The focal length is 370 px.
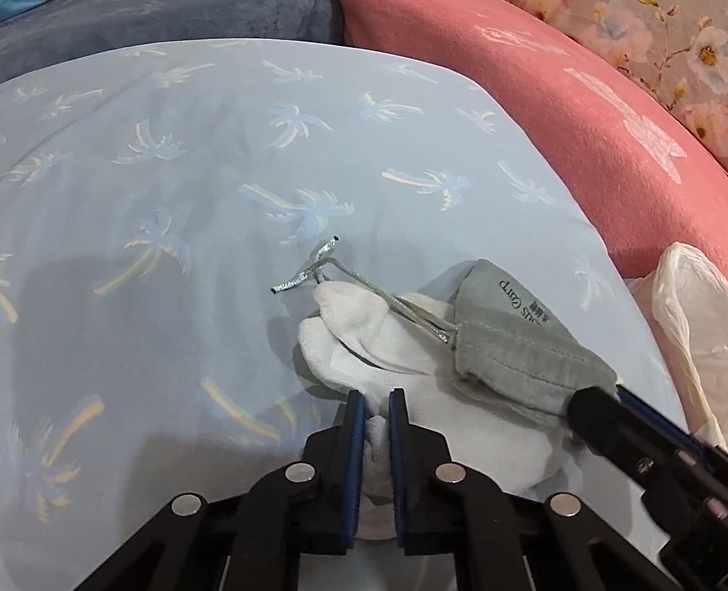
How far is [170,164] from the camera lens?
0.172m

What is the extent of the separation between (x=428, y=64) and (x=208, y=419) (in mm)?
391

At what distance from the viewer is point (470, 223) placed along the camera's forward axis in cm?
20.4

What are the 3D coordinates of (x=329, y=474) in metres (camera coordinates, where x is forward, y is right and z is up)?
(0.079, -0.008, -0.041)

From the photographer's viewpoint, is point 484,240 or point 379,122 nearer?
point 484,240

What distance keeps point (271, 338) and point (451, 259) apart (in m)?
0.098

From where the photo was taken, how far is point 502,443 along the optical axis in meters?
0.127

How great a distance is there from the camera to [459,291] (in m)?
0.168

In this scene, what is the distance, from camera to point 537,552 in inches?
2.27

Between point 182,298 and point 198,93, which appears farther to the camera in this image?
point 198,93

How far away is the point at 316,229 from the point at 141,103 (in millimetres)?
166

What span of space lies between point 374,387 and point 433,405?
0.072ft

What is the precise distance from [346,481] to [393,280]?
0.344 ft

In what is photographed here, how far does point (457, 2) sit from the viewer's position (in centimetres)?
44.2

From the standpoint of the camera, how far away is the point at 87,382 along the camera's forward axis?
107 mm

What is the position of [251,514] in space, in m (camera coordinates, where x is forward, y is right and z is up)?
(0.062, -0.023, -0.043)

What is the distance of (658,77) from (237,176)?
1065mm

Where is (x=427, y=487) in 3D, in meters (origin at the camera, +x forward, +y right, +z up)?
(0.073, 0.014, -0.042)

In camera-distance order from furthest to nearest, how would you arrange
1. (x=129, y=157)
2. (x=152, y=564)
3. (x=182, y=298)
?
1. (x=129, y=157)
2. (x=182, y=298)
3. (x=152, y=564)

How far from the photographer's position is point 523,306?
0.152m

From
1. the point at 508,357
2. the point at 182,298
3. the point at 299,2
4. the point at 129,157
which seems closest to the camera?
the point at 508,357

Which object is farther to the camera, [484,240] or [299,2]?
[299,2]

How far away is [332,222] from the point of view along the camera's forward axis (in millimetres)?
176
